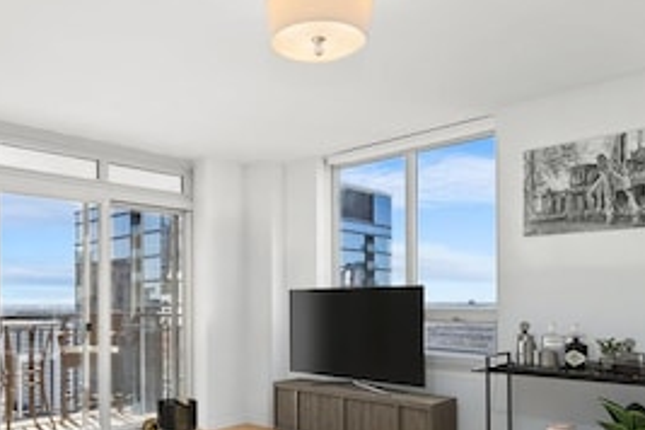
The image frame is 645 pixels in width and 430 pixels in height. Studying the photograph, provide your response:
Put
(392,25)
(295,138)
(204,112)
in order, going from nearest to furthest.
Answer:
(392,25) < (204,112) < (295,138)

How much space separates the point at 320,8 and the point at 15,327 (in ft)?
11.4

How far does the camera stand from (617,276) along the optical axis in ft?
12.9

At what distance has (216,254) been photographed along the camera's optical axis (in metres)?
5.63

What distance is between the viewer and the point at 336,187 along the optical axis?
18.8 feet

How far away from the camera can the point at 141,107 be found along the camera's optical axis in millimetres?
4198

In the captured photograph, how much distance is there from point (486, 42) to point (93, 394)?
3.89 m

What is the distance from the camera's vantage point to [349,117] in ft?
15.2

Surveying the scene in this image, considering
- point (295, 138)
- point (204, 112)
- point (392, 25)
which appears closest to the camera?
point (392, 25)

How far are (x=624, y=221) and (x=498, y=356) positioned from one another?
1145mm

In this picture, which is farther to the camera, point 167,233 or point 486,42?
point 167,233

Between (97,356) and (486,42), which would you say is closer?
(486,42)

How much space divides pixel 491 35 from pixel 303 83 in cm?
114

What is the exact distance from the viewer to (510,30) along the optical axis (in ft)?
10.9

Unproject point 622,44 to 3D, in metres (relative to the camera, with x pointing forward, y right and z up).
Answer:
(3.57, 1.56, 0.86)

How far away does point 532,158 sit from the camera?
433 centimetres

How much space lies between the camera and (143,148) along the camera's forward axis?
17.2 ft

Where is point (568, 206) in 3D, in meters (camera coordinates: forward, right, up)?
(4.15, 1.57, 0.01)

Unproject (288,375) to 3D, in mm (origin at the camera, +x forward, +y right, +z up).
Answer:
(5567, -357, -1589)

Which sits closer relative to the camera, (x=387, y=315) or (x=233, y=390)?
(x=387, y=315)

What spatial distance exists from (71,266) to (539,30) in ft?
12.1

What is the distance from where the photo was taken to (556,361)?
153 inches

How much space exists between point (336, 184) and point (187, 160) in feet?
4.73
